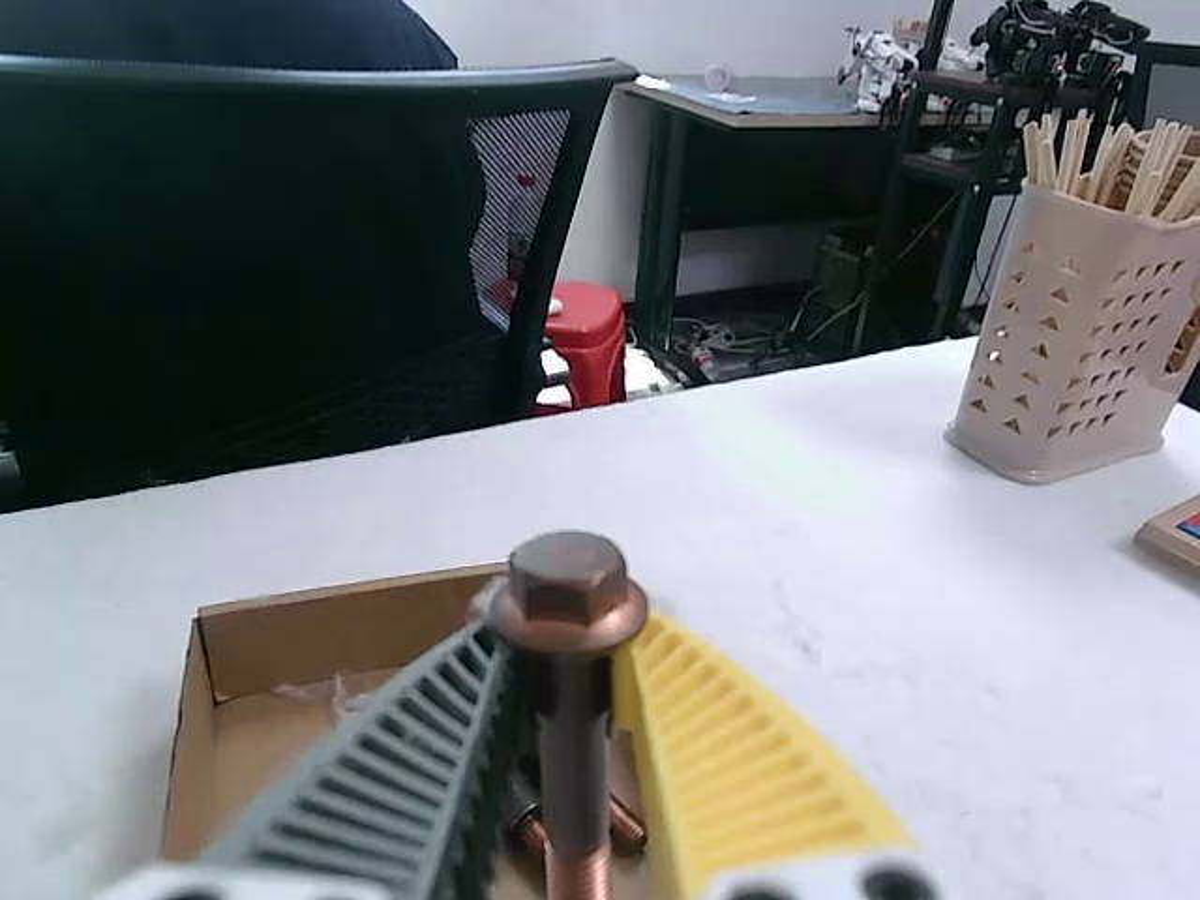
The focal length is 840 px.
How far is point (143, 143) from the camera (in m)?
0.54
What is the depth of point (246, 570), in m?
0.41
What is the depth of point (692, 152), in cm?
201.2
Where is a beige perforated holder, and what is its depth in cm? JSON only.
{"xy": [1080, 319], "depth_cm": 43.5}
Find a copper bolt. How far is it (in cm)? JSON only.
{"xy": [569, 734], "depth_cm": 12.2}
